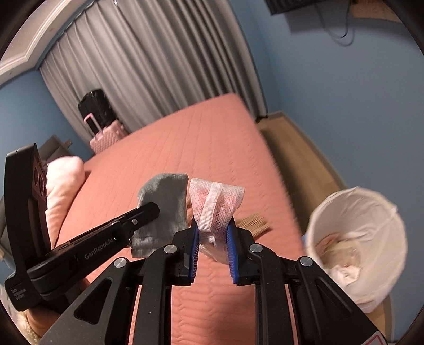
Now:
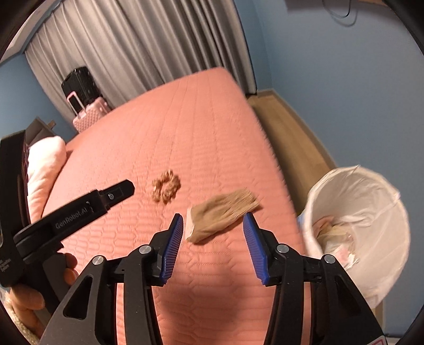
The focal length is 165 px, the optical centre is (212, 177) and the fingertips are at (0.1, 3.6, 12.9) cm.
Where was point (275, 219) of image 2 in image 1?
[283, 238]
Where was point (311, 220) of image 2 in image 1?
[313, 237]
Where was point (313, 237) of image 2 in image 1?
[314, 252]
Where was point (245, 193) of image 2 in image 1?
[257, 217]
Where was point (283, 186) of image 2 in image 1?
[290, 209]
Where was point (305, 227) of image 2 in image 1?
[307, 244]
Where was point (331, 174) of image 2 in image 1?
[332, 197]
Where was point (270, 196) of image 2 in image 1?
[279, 219]
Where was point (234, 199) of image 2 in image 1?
[248, 222]
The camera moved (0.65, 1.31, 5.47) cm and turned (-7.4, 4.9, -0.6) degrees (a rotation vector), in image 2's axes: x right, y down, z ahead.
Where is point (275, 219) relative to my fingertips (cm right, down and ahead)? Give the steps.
In image 1: (283, 238)
Lens distortion: too large to triangulate
Depth ~ 25.4 cm
Right of the camera ~ 10.6 cm
Down from the camera ~ 6.9 cm
Offset = (right, down, depth) - fingertips = (10.6, 6.9, 25.4) - (0.1, 3.6, 12.9) = (10.5, 3.3, 12.5) cm
Would closing now pinch that exact spot? no
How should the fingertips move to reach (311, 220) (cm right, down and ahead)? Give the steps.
In image 1: (313, 237)
Lens distortion: too large to triangulate
Depth ~ 21.4 cm
Right of the camera ~ 15.3 cm
Down from the camera ~ 6.7 cm
Offset = (right, down, depth) - fingertips = (15.3, 6.7, 21.4) - (0.1, 3.6, 12.9) = (15.2, 3.1, 8.5) cm
Would closing now pinch that exact spot? no
